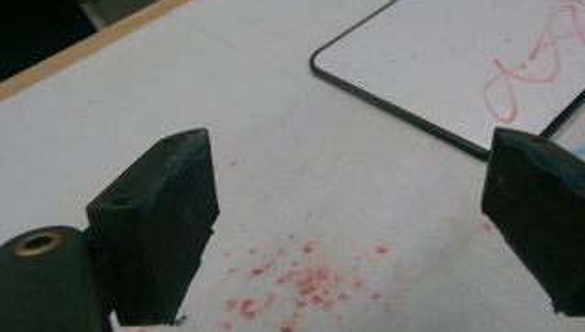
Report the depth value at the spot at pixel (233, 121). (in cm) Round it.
26cm
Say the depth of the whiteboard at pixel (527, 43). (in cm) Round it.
23cm
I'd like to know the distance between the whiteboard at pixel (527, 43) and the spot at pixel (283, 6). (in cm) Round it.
21cm
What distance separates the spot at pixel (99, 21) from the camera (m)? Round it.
1.56m
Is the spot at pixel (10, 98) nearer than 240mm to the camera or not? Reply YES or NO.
NO
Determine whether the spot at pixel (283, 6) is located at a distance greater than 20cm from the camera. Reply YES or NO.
YES
